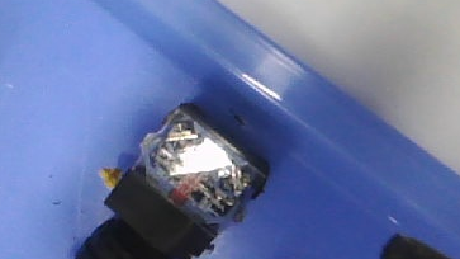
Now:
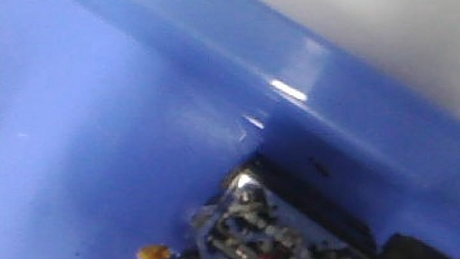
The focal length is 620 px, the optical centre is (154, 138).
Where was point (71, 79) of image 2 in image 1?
[55, 39]
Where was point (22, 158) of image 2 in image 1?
[11, 99]
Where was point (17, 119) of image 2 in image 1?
[9, 68]
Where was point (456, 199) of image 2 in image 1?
[322, 136]
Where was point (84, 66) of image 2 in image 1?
[66, 30]
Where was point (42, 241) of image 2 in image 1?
[23, 166]
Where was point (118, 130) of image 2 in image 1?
[89, 81]
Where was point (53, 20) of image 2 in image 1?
out of view
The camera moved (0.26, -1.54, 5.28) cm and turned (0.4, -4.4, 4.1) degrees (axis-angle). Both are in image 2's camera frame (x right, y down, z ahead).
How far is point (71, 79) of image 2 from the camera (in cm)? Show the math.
Match in image 1: (55, 39)
Lens distortion: small
Without the rotation = (55, 39) rotated by (-0.4, 4.4, -4.1) degrees = (97, 50)
Disparity in y = 50 - 79 = -29 px
Pixels from centre = 50 - 138 = -88 px
Depth = (focal length * move down - pixels from centre * move ahead) / disparity = (620 * (-1.54) - (-88) * 5.28) / (-29) = (-954.8 - (-464.64)) / (-29) = -490.16 / (-29) = 16.9 cm
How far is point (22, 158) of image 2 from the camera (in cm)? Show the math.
Match in image 1: (11, 99)
Lens distortion: small
Without the rotation = (11, 99) rotated by (-0.4, 4.4, -4.1) degrees = (58, 112)
Disparity in y = 112 - 158 = -46 px
Pixels from centre = 112 - 138 = -26 px
Depth = (focal length * move down - pixels from centre * move ahead) / disparity = (620 * (-1.54) - (-26) * 5.28) / (-46) = (-954.8 - (-137.28)) / (-46) = -817.52 / (-46) = 17.8 cm
